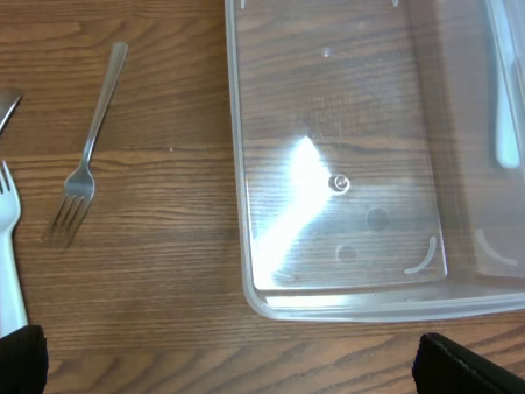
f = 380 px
Which is closer to the robot gripper's fingertips: the white plastic handle near (x=13, y=315), or the silver handle near (x=7, y=99)?
the white plastic handle
So in this frame, is the gripper off to the right or the left of the thin metal utensil near (x=75, y=202)?
right
Will the fingertips stop short of the thin metal utensil near (x=75, y=202) if the gripper is pushed forward 0.3 meters?
no
